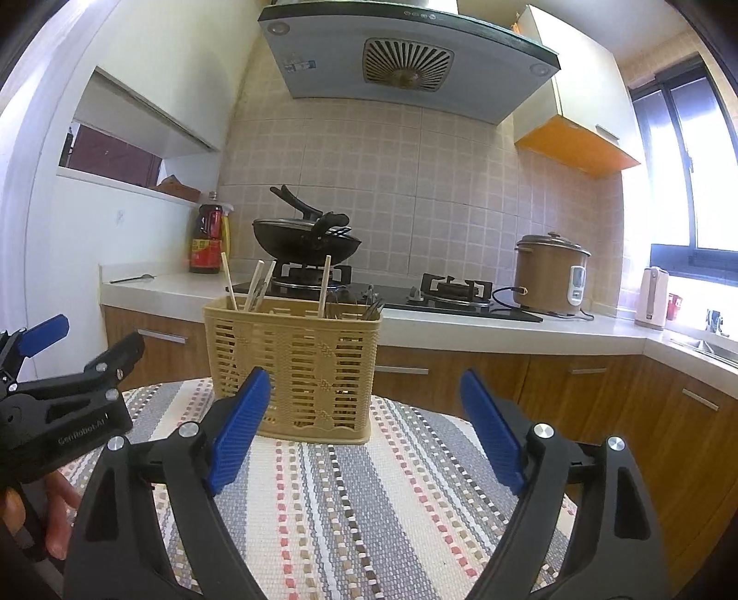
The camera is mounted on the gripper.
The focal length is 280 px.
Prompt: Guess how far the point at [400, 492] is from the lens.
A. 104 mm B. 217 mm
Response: B. 217 mm

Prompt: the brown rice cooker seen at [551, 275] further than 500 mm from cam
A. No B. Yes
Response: B. Yes

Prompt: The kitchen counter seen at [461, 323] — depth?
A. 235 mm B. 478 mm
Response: B. 478 mm

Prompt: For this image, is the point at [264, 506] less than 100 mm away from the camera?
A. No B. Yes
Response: A. No

